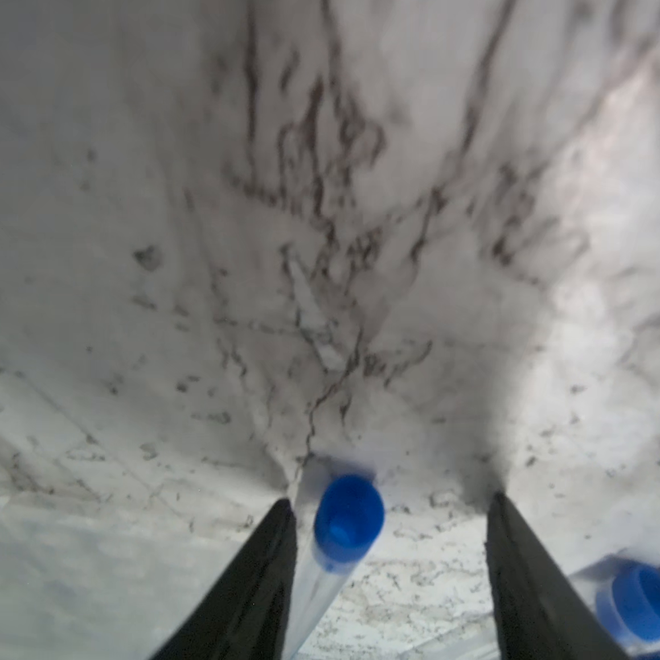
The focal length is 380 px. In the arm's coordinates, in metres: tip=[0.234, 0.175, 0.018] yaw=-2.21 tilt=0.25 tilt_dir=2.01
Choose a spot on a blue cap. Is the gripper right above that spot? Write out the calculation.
Blue cap: at (649, 607)
Spot straight below the gripper: (383, 497)
Error right in the image: about 0.073 m
Error up in the image: about -0.023 m
Image right, in the arm's axes = (cos(yaw), sin(yaw)) = (cos(-2.21), sin(-2.21)) = (-0.597, -0.803)
Image up, in the arm's axes = (-sin(yaw), cos(yaw)) = (0.803, -0.597)
Move = error right * image right + error up * image up = 0.073 * (-0.597, -0.803) + (-0.023) * (0.803, -0.597) = (-0.062, -0.045) m
New position = tip + move = (0.234, 0.175) + (-0.062, -0.045) = (0.172, 0.130) m
Length of the move = sqrt((-0.062)^2 + (-0.045)^2) = 0.077 m
Lined up (within 0.02 m)? 0.077 >= 0.02, so no
